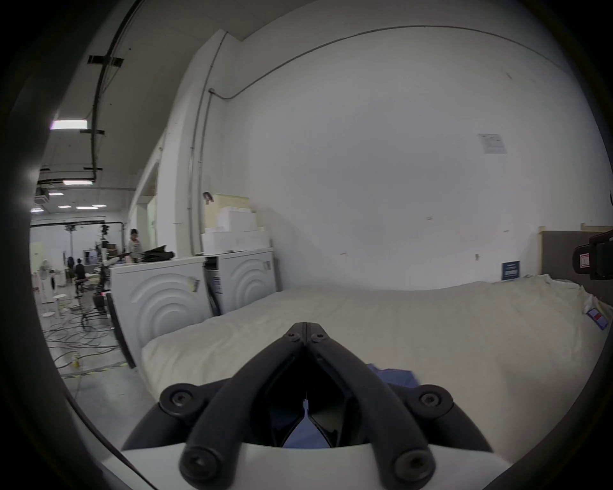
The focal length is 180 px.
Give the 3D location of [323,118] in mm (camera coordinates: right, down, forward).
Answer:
(141, -1115, 1331)

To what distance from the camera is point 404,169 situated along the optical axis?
107.0cm

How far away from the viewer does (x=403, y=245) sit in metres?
1.122

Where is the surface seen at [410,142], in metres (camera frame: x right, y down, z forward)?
(0.739, -0.739, 1.021)

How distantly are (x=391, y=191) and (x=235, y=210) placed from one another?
114.0cm

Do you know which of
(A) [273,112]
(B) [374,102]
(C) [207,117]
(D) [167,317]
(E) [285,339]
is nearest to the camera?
(E) [285,339]

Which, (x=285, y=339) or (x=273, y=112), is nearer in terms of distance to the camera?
(x=285, y=339)

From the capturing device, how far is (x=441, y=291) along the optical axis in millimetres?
892

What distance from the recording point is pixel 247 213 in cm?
138.7

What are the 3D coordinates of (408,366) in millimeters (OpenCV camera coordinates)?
(279, 335, 376)

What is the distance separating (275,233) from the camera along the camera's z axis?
1.667 m

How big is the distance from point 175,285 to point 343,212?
1.207 metres

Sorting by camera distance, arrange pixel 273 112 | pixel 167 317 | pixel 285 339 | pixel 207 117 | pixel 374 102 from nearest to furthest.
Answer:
pixel 285 339, pixel 167 317, pixel 374 102, pixel 273 112, pixel 207 117

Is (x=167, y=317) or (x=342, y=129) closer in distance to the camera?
(x=167, y=317)

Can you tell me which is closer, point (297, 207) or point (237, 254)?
point (237, 254)

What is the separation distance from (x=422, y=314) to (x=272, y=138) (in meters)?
1.893

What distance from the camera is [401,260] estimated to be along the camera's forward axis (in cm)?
113.2

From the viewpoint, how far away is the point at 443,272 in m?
0.980

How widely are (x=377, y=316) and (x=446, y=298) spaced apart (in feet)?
1.417

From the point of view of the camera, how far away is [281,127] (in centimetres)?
155.0

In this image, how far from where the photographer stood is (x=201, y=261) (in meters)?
0.955

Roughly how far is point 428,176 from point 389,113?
590 mm

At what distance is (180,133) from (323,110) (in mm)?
1662
